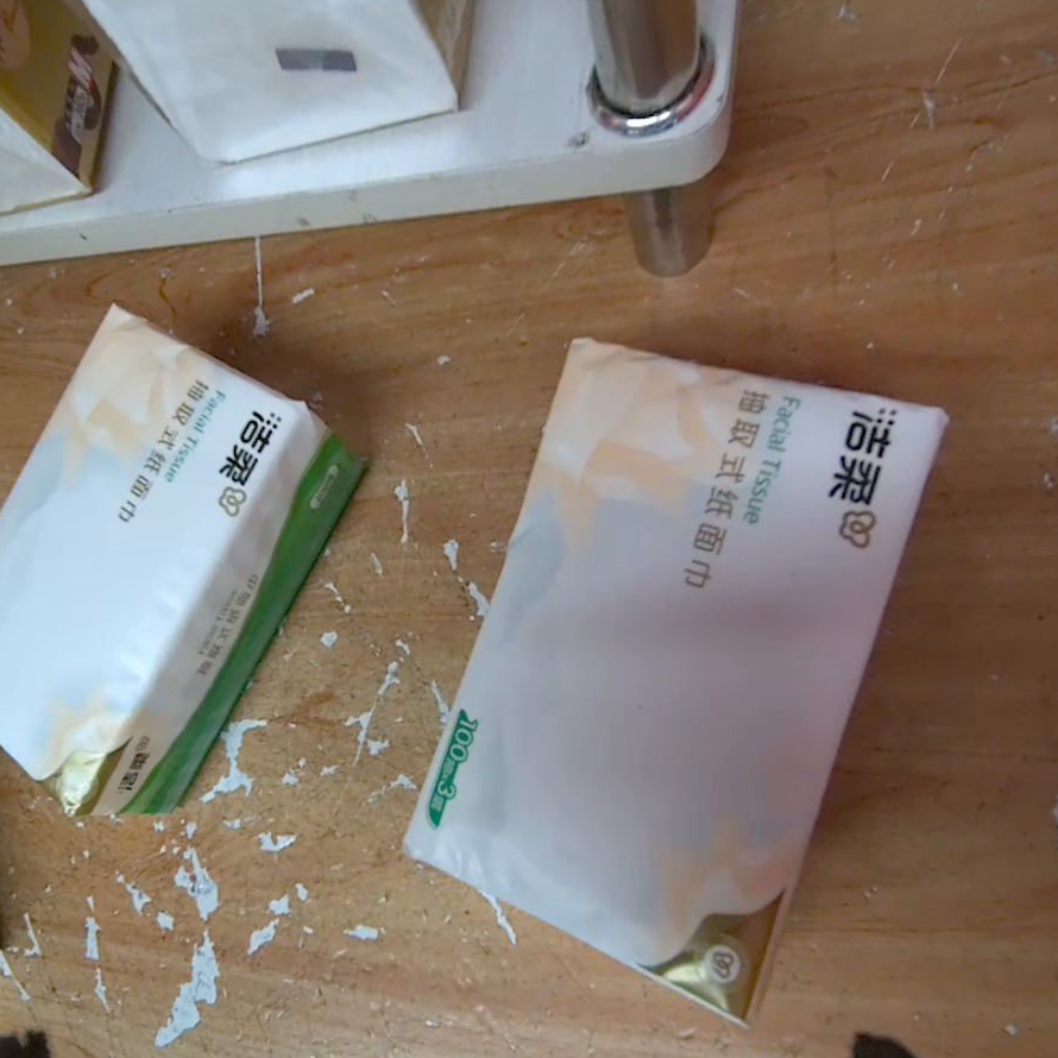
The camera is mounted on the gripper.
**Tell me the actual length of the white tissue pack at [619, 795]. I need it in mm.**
129 millimeters.

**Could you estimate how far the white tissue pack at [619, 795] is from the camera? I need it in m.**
0.181 meters.

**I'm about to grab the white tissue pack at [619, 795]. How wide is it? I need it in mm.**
85 millimeters.

